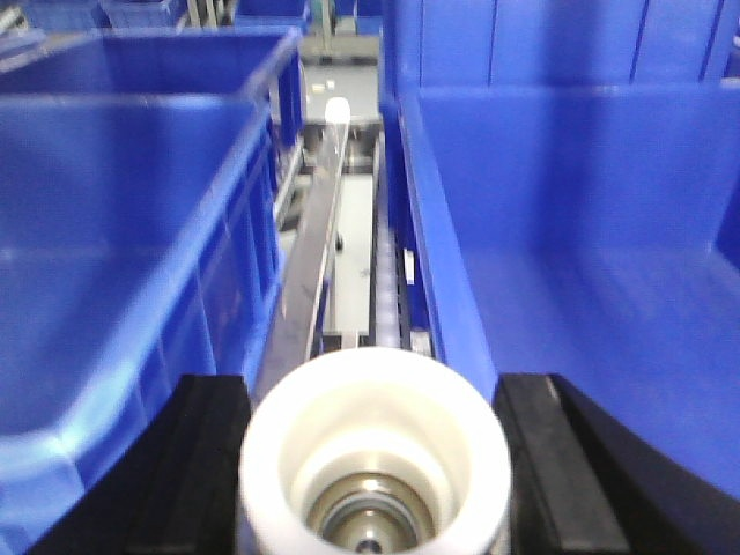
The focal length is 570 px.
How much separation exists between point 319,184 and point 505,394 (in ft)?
2.164

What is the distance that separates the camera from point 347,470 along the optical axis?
0.105 m

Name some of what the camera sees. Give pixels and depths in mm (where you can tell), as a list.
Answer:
- bright rail [308,278]: 552 mm
- white cap [338,113]

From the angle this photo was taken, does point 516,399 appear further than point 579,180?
No

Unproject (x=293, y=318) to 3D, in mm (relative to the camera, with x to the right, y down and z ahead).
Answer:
(-64, 52, 498)

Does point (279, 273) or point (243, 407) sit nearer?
point (243, 407)

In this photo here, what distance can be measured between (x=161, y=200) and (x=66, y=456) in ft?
1.364

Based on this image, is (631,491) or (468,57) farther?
(468,57)

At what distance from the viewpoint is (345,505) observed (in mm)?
101

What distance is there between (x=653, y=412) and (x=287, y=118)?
66.8 centimetres

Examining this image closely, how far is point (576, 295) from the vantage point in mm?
524

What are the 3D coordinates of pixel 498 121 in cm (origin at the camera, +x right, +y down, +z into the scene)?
(12.4, -12.9, 53.4)

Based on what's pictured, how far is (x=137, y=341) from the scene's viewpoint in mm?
236

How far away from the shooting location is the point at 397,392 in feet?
0.342

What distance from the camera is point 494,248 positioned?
0.597m

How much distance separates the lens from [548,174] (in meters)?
0.555

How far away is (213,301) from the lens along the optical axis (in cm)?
34.9

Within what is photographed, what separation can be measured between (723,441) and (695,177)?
0.890ft
